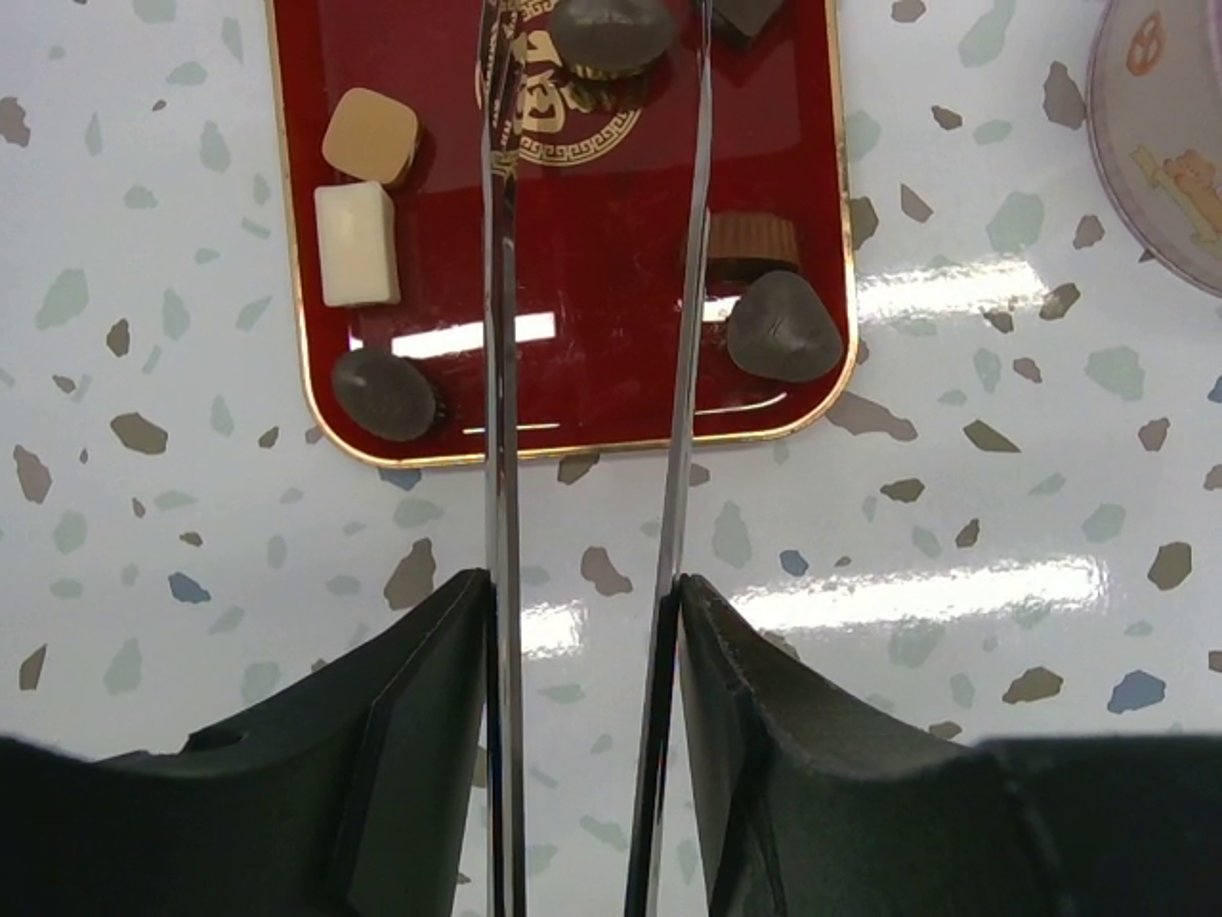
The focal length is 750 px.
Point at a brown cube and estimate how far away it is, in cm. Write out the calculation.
Location: (371, 142)
Edges: (330, 121), (416, 154)
Size in the image = √((416 − 330)² + (154 − 121)²) = 92 px
Actual size ≈ 2.9 cm
Distance = focal length × actual size ÷ size in the image = 750 × 2.9 ÷ 92 = 23.6 cm
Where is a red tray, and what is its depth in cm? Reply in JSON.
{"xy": [604, 195], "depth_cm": 23.6}
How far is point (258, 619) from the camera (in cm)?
25.4
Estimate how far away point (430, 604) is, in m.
0.12
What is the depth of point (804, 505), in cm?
23.9
